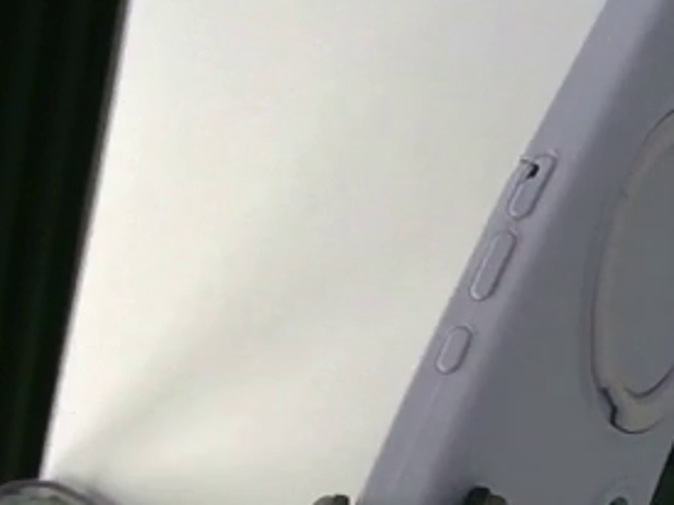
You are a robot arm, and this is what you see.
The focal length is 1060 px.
Camera distance of the point at column 116, row 464?
(A) 433.9 cm
(B) 44.6 cm
(C) 203.3 cm
(D) 95.3 cm
-> D
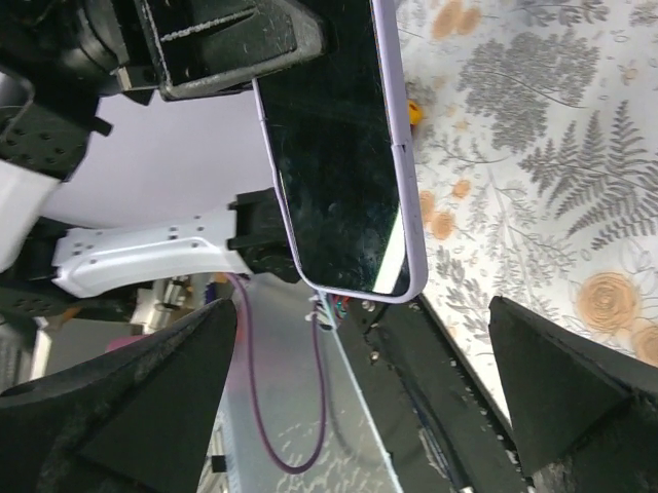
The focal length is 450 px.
Camera distance of the point at column 195, row 114?
(A) 70.5 cm
(B) 46.9 cm
-> A
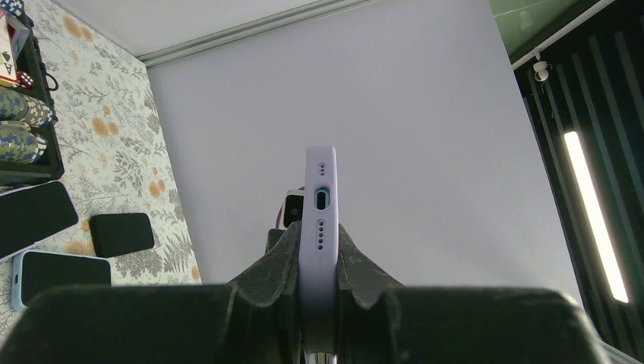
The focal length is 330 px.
Camera distance of the point at column 18, row 183?
(A) 40.8 cm
(B) 57.9 cm
-> A
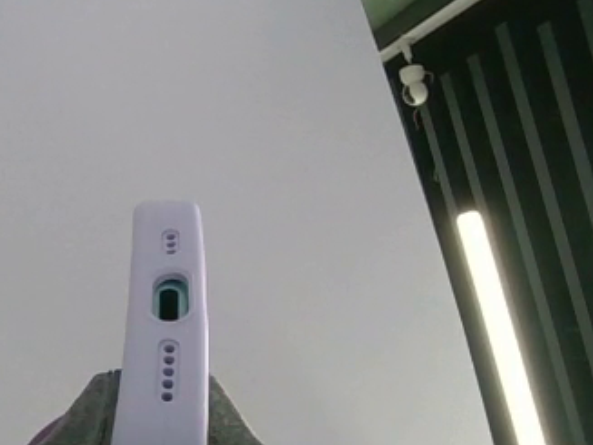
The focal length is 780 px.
Camera distance of the point at column 566, row 271?
(A) 1020.7 cm
(B) 500.9 cm
(C) 245.9 cm
-> C
